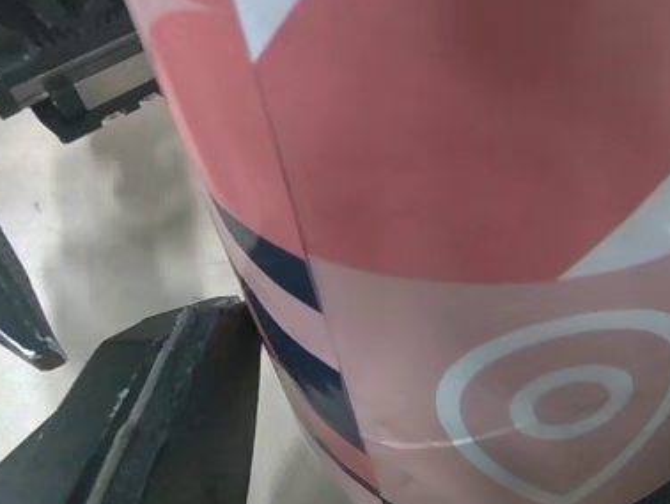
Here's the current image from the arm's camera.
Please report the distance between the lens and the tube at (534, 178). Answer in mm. About 50 mm
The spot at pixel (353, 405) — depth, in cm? About 7.1 cm
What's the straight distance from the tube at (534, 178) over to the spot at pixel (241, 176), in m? About 0.024 m
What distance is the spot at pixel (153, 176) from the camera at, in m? About 0.169 m
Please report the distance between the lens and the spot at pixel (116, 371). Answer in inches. About 2.9 in
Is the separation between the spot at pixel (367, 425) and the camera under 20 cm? Yes
